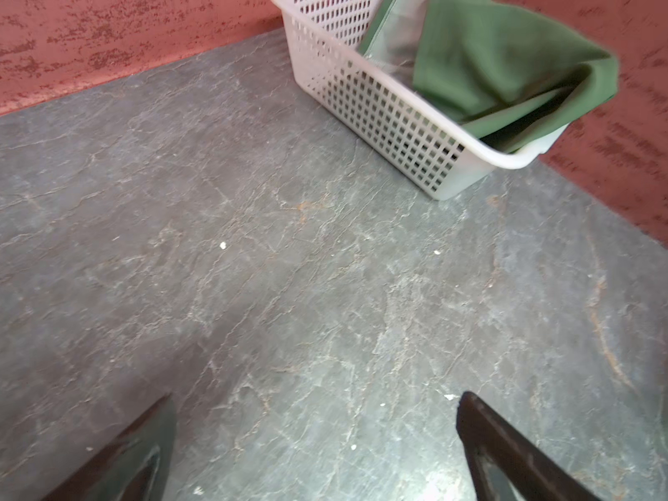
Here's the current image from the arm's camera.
* **camera distance the spot at pixel 369,251 minus the dark slate tabletop @ 223,282:** 2 inches
* **deeper of the spot at pixel 297,446 and the dark green skirt @ 505,65:** The dark green skirt @ 505,65
* **lens-to-white basket @ 375,109 distance:** 13 inches
* **the spot at pixel 256,16 camera depth:** 19 inches
* **depth reading for the spot at pixel 613,384:** 12 inches
* **the dark green skirt @ 505,65 to the white basket @ 375,109 dist:** 7 inches
* **depth to the spot at pixel 340,387:** 9 inches
* **farther from lens, the spot at pixel 591,384 or the spot at pixel 526,264:** The spot at pixel 526,264
